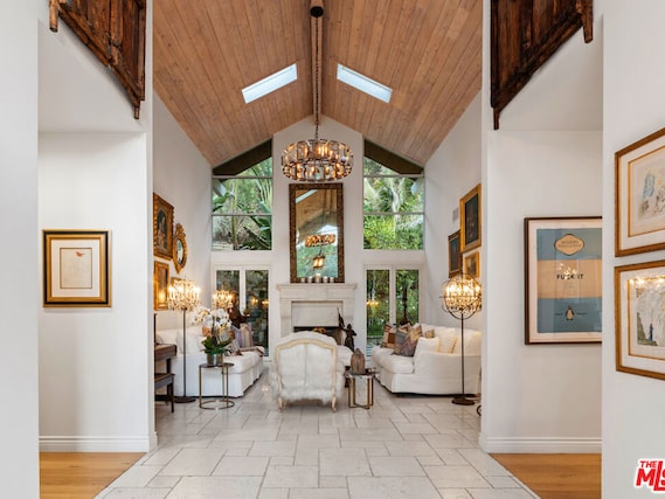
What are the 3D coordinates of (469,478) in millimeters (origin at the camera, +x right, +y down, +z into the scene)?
(977, 1639, 3993)

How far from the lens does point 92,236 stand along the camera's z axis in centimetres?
468

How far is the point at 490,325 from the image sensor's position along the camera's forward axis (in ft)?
15.4

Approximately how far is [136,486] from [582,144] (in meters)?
4.43

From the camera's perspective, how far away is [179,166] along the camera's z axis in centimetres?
904

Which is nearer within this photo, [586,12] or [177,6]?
[586,12]

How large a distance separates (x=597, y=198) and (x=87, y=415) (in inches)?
186

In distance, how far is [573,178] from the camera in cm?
481

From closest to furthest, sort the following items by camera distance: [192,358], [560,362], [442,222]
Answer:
[560,362] < [192,358] < [442,222]

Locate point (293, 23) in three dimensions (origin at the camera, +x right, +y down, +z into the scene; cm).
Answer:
(-53, -308, 754)

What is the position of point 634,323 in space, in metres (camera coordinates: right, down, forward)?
(1.35, 0.33, 2.52)

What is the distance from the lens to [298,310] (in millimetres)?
11547

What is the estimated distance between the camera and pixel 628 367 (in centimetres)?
257

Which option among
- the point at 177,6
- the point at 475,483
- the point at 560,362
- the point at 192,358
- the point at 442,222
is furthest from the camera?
the point at 442,222

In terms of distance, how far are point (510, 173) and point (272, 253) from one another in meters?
7.48

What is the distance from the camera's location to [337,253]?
459 inches

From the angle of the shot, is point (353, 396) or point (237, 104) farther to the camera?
point (237, 104)

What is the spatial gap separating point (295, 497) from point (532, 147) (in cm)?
337

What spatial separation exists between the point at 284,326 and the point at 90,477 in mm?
7486

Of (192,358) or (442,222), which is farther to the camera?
(442,222)

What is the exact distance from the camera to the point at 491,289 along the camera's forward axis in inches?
186

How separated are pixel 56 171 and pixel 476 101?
554 centimetres

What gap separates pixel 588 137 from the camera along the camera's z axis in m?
4.81
